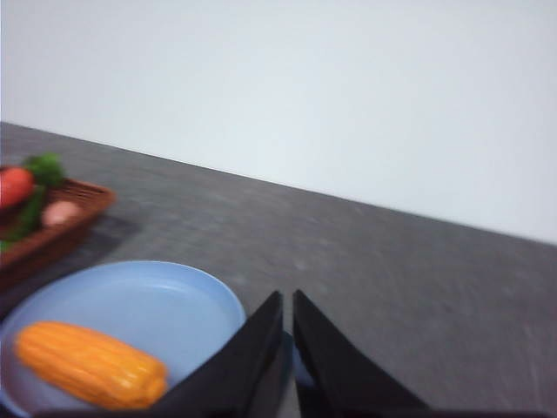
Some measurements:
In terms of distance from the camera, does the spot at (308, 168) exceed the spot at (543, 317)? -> Yes
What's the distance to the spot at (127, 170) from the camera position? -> The spot at (127, 170) sits about 0.74 m away.
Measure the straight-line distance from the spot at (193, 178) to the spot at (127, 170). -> My estimate is 0.12 m.
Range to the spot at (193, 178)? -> Depth: 0.74 m.
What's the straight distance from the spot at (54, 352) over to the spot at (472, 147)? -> About 0.61 m.
